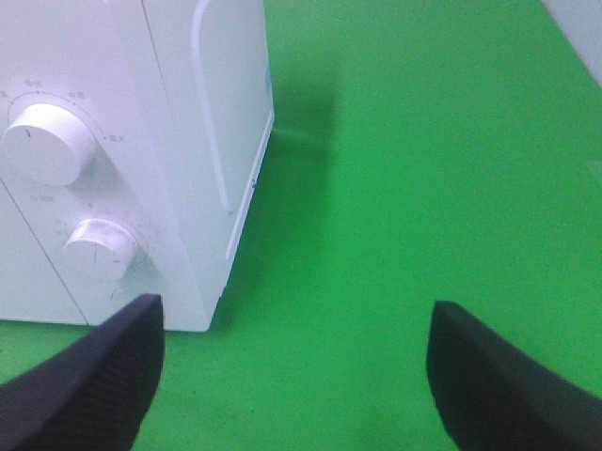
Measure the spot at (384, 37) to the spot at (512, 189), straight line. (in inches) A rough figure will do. 14 in
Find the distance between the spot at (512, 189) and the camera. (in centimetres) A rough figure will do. 46 cm
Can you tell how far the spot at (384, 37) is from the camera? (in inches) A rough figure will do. 28 in
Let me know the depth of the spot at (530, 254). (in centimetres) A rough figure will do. 40 cm
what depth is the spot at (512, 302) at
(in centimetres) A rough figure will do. 36 cm
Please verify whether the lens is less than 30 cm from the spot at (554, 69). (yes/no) No
